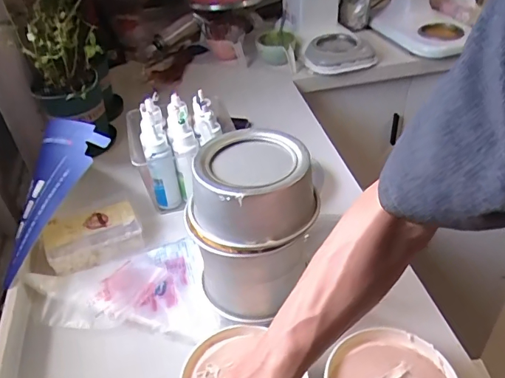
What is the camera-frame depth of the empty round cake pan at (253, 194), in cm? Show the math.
Edge pixels: (192, 188), (315, 188)
True span across the view ≈ 15.0 cm
Span in pixels = 315 − 192 = 123 px
Focal length ≈ 460 px
Distance from the camera = focal length × true span / span in pixels = 460 × 15.0 / 123 = 56.1 cm
